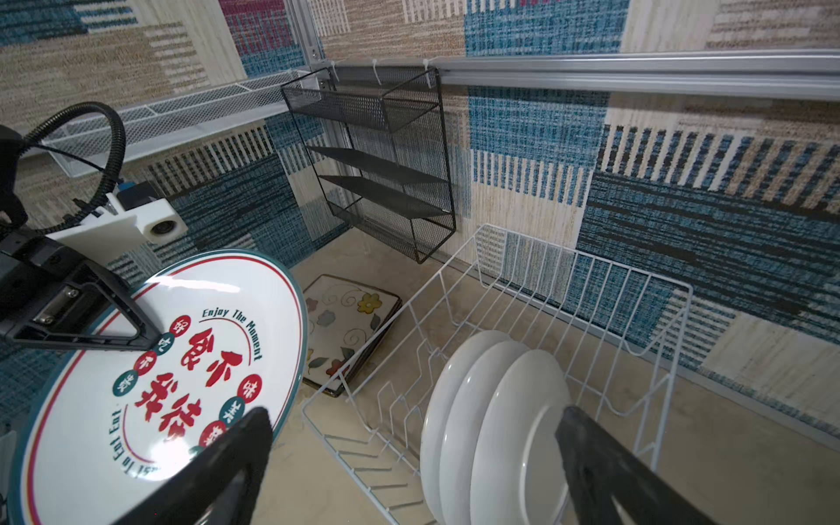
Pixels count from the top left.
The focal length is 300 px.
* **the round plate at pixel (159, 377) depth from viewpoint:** 9 in.
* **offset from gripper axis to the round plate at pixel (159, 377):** Left: 8 in and down: 4 in.
